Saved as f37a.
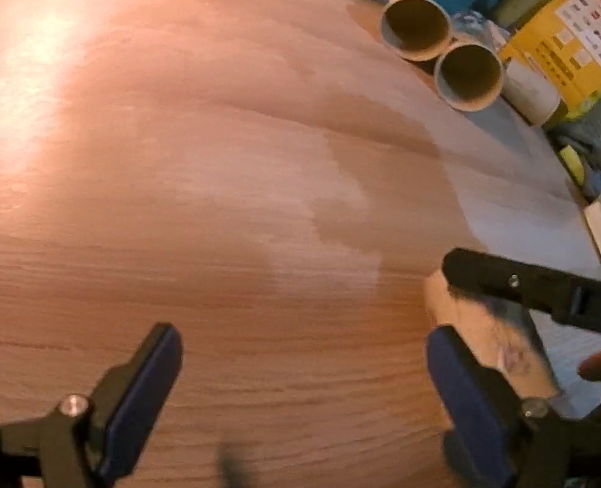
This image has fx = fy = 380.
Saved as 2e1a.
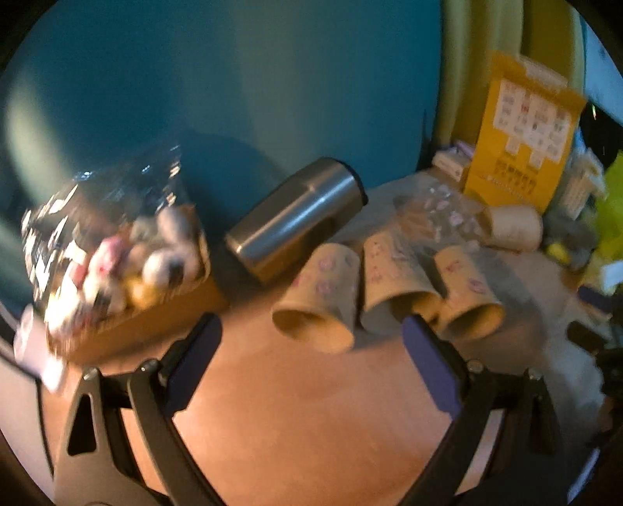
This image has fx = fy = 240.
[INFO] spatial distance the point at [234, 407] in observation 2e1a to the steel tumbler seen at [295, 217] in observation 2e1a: 19.6 cm
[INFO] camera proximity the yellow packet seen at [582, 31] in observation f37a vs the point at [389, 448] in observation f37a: the point at [389, 448] in observation f37a
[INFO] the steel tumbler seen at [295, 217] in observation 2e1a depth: 24.1 cm
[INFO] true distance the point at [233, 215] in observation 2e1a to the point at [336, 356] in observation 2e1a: 22.9 cm
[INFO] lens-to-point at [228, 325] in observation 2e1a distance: 23.5 cm
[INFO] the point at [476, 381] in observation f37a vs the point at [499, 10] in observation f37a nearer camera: the point at [476, 381] in observation f37a
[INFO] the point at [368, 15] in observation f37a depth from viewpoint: 36.7 cm
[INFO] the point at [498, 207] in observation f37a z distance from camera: 30.9 cm
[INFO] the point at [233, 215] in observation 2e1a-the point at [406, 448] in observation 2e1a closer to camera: the point at [406, 448] in observation 2e1a
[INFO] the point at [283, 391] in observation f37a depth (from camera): 16.1 cm
